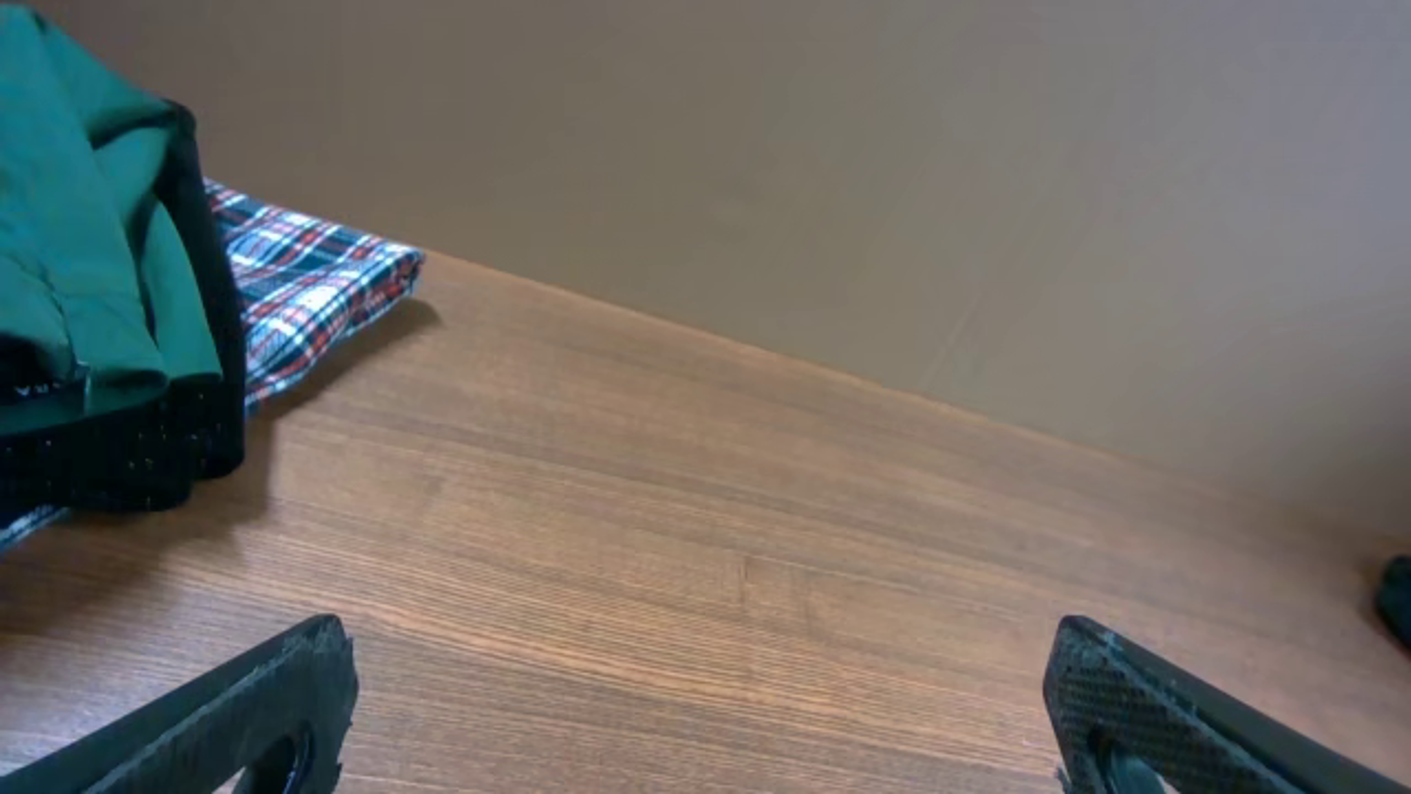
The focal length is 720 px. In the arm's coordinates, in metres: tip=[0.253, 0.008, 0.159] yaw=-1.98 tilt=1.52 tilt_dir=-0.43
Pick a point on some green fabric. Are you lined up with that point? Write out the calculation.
Green fabric: pixel (95, 265)
Spot straight below the gripper: below the image
Offset right in the image ≈ -0.214 m
Offset up in the image ≈ 0.189 m
Image right, in the arm's axes = (cos(yaw), sin(yaw)) = (cos(-1.98), sin(-1.98)) = (-0.398, -0.917)
Image up, in the arm's axes = (-sin(yaw), cos(yaw)) = (0.917, -0.398)
Move = offset right × image right + offset up × image up = -0.214 × (-0.398, -0.917) + 0.189 × (0.917, -0.398) = (0.258, 0.121) m
Goal = tip + move = (0.253, 0.008) + (0.258, 0.121) = (0.511, 0.129) m
Length of the move = √(0.258² + 0.121²) = 0.285 m
Lined up (within 0.02 m)? 0.285 ≥ 0.02, so no
